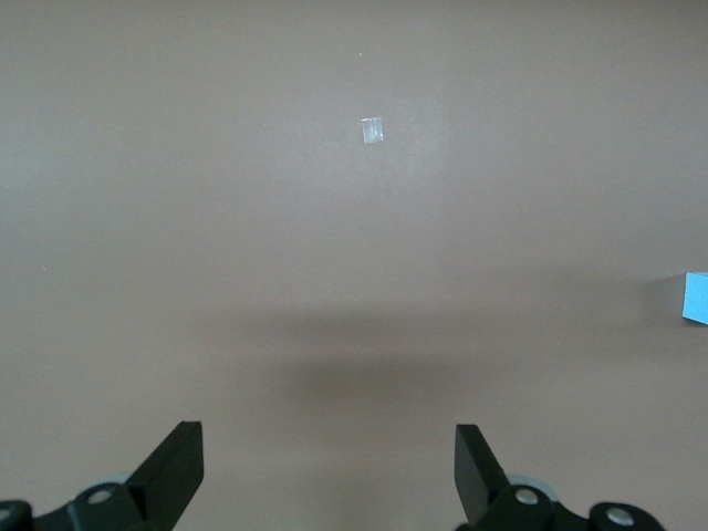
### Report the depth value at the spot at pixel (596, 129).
Depth: 53.4 centimetres.

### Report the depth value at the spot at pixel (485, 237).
Depth: 55.6 centimetres.

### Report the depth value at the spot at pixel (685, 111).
Depth: 52.7 centimetres.

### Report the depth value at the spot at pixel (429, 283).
Depth: 56.6 centimetres.

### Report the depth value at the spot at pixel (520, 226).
Depth: 55.2 centimetres.

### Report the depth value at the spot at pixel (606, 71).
Depth: 52.4 centimetres.

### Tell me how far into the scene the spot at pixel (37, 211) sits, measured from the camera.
It's 57.0 centimetres away.

